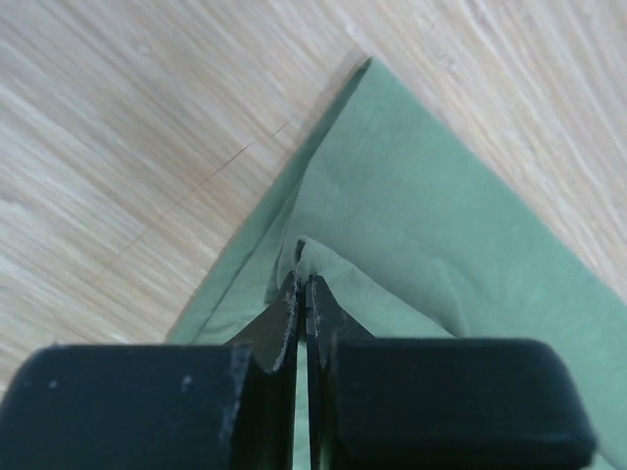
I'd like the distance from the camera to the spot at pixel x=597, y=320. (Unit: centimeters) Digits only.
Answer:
31
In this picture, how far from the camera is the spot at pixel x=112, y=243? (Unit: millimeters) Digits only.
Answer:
185
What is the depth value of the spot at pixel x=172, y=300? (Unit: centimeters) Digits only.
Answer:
20
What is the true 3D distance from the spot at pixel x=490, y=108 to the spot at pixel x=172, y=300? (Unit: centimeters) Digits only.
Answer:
22
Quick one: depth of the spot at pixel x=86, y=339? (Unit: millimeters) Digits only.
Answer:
188
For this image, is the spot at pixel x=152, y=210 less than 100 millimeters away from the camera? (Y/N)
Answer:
N
